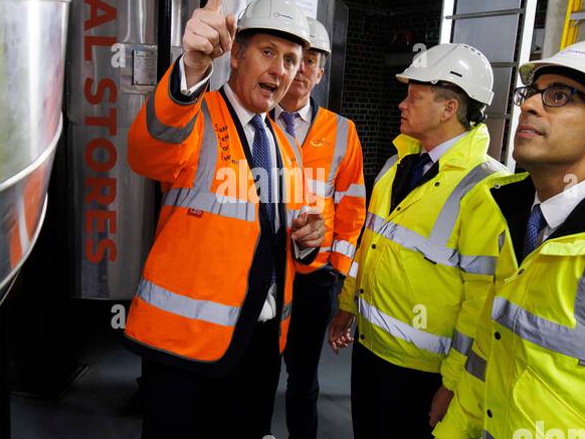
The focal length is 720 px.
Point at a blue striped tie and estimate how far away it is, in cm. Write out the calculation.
Pixel: (262, 168)
Edges: (256, 115), (270, 229)
Span in pixels = sqrt((270 - 256)^2 + (229 - 115)^2) = 115 px
Actual span: about 30.0 cm
Distance from the camera = focal length * actual span / span in pixels = 720 * 30.0 / 115 = 187.8 cm
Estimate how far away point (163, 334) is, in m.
1.756
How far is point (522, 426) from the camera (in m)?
1.482
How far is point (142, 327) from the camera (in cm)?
177.1
